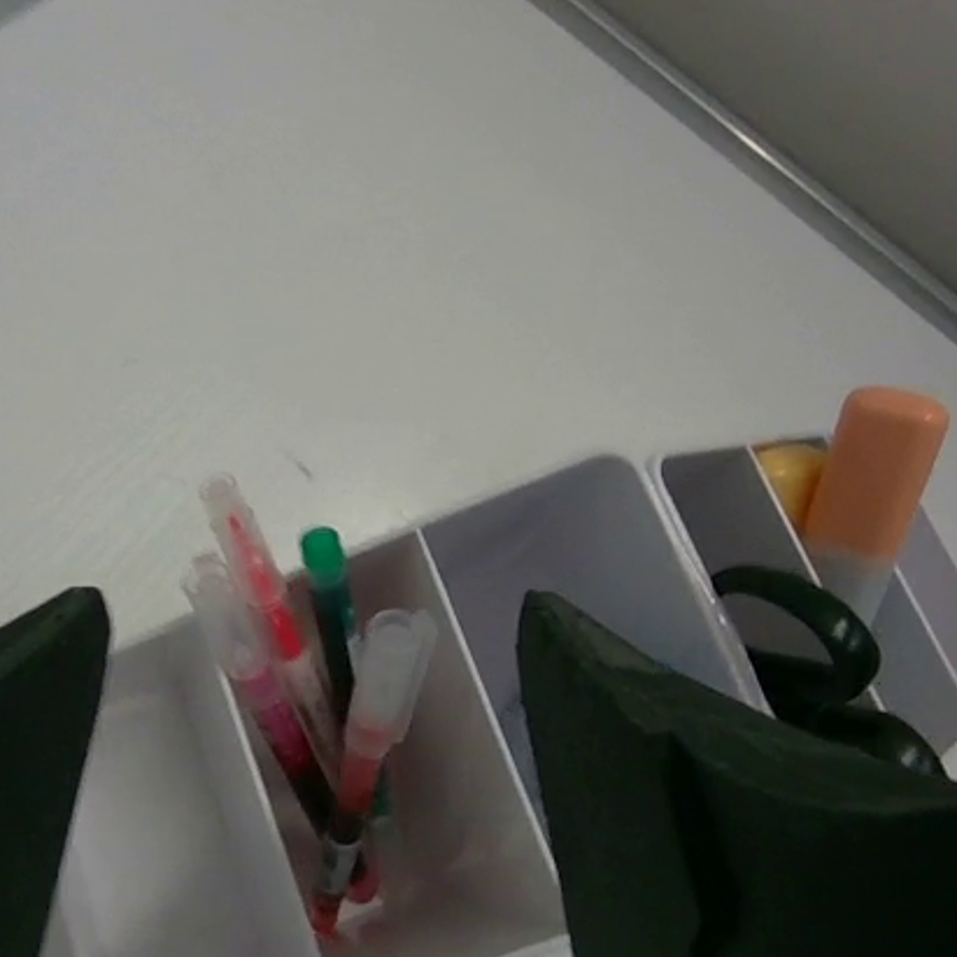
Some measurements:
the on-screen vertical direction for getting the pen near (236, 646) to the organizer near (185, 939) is down
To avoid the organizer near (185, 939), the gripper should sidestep right.
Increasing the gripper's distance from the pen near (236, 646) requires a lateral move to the right.
